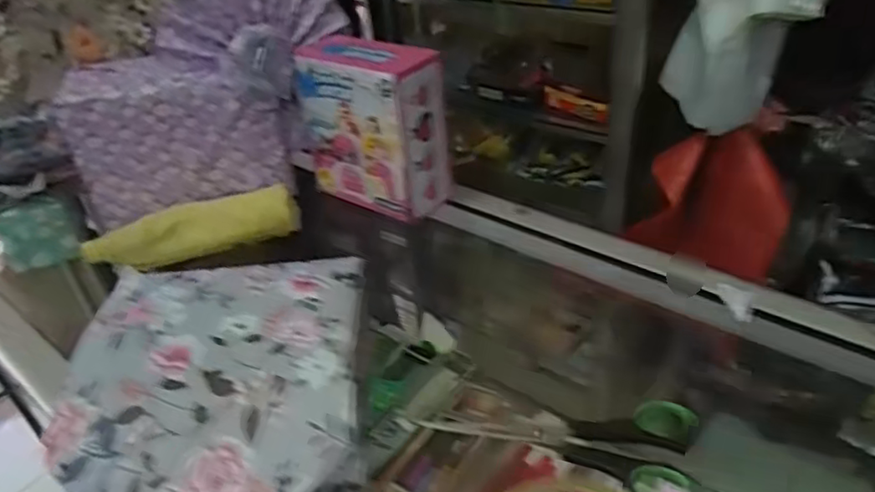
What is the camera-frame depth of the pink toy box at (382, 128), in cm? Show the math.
Edge pixels: (374, 41), (376, 212)
Real size parallel to the image plane ≈ 15.8 cm
Size in pixels = sqrt((376 - 374)^2 + (212 - 41)^2) = 171 px
Focal length ≈ 620 px
Distance from the camera = focal length * real size / size in pixels = 620 * 15.8 / 171 = 57.3 cm
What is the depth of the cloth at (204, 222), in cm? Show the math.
Edge pixels: (81, 257), (296, 203)
Real size parallel to the image plane ≈ 19.8 cm
Size in pixels = sqrt((296 - 81)^2 + (257 - 203)^2) = 222 px
Distance from the camera = focal length * real size / size in pixels = 620 * 19.8 / 222 = 55.3 cm
